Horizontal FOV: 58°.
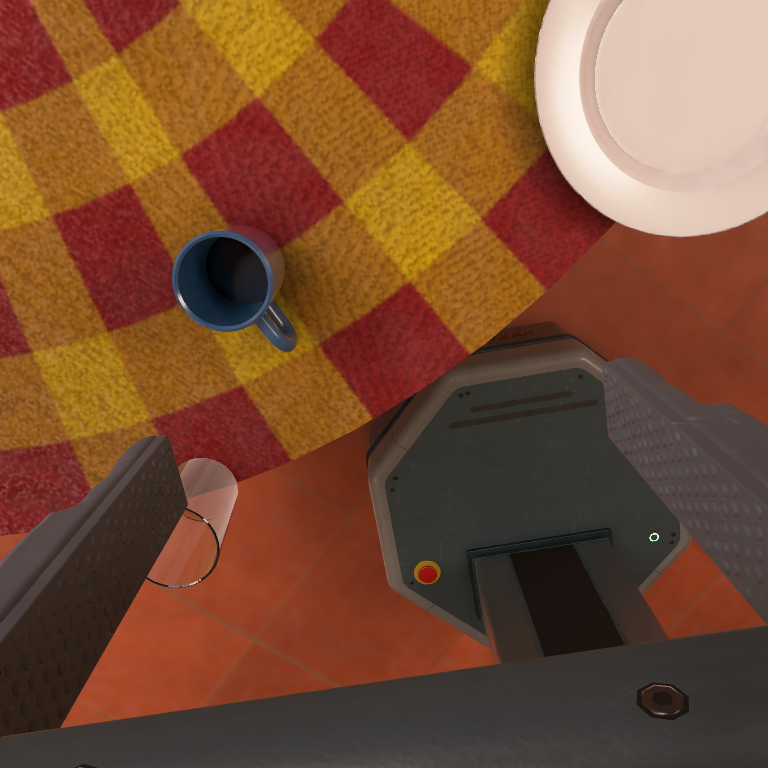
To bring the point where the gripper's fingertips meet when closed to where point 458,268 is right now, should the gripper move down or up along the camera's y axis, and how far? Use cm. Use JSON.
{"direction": "up", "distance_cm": 10.8}

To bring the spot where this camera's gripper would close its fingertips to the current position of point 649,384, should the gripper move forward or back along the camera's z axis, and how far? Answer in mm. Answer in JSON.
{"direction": "back", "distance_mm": 32}

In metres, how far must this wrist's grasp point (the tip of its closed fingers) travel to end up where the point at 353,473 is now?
1.266

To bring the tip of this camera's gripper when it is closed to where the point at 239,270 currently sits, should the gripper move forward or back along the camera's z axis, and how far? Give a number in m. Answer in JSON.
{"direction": "forward", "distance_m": 0.343}

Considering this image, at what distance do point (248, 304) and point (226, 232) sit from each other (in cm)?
9.6

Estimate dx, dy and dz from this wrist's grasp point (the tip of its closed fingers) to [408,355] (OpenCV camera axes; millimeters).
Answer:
(19, -39, 371)

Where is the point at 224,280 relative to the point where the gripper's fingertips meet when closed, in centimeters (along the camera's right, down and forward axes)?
(-12.9, -9.8, 34.5)

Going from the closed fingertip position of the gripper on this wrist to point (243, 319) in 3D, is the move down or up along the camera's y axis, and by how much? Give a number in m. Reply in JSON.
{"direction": "up", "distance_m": 0.062}

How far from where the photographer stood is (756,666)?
68 millimetres

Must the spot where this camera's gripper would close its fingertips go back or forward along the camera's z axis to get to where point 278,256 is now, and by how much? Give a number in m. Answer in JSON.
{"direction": "forward", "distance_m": 0.319}

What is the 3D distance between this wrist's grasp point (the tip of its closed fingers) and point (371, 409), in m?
0.385

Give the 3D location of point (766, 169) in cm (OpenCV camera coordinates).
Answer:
(28.7, -16.1, 52.1)

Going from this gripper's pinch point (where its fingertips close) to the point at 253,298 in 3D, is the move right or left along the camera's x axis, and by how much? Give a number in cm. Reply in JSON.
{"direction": "left", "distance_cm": 10.6}

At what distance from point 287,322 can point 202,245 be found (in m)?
0.086

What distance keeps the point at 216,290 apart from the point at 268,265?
0.097 meters

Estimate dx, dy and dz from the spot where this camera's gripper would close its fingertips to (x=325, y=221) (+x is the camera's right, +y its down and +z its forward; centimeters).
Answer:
(-4.7, -14.3, 33.8)

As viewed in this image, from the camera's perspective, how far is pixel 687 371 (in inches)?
55.14

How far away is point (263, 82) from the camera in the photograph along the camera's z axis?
1.691ft

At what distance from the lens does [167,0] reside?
1.636ft

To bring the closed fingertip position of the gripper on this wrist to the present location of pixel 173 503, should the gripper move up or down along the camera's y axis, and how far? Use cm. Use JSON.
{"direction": "down", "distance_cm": 1.9}
